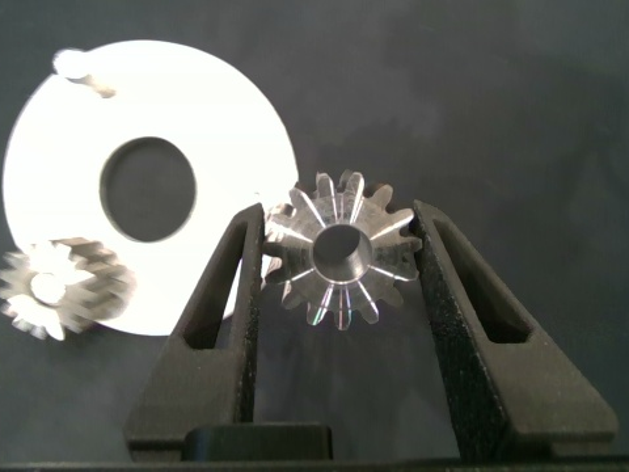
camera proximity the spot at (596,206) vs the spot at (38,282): The spot at (38,282)
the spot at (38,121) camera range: 0.192 m
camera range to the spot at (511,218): 0.204 m
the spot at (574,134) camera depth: 0.201 m
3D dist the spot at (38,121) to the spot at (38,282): 0.077 m
